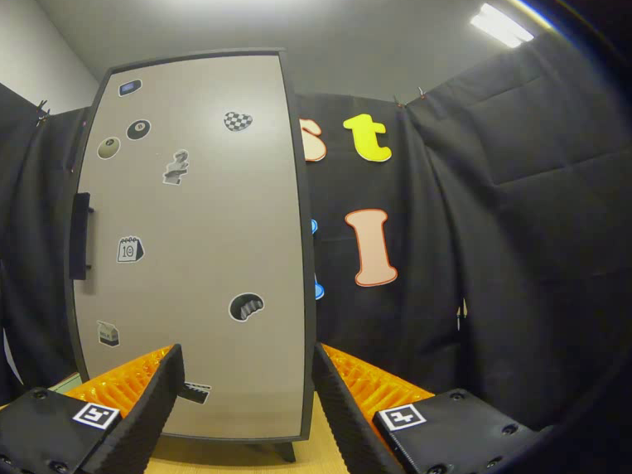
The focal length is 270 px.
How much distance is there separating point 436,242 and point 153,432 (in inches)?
40.33

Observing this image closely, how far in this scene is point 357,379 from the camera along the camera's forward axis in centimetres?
10.6

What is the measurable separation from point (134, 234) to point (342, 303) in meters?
0.829

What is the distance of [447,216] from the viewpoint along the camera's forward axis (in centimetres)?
92.0

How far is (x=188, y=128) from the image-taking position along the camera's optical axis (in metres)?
0.334

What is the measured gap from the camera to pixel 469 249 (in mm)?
846

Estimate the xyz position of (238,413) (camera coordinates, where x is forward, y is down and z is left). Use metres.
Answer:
(0.281, 0.281, 0.089)

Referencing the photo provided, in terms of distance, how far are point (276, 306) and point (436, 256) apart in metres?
0.802

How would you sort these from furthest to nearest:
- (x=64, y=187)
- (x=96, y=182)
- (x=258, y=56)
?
(x=64, y=187) > (x=258, y=56) > (x=96, y=182)

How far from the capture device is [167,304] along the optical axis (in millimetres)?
293

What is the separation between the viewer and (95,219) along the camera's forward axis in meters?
0.282

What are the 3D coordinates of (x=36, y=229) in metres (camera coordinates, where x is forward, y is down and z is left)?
(0.617, -0.042, 1.103)

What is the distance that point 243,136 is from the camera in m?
0.349

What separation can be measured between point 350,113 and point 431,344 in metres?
1.155

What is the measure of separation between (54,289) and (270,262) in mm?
971

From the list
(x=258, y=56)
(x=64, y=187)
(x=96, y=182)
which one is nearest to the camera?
(x=96, y=182)

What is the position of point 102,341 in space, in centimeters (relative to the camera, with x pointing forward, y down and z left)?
(25.8, 17.6, 29.3)

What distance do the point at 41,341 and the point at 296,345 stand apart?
3.628 feet

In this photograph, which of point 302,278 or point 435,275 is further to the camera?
point 435,275

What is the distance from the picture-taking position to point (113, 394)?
0.215 ft

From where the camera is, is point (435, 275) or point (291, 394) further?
point (435, 275)

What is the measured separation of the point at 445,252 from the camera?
918mm
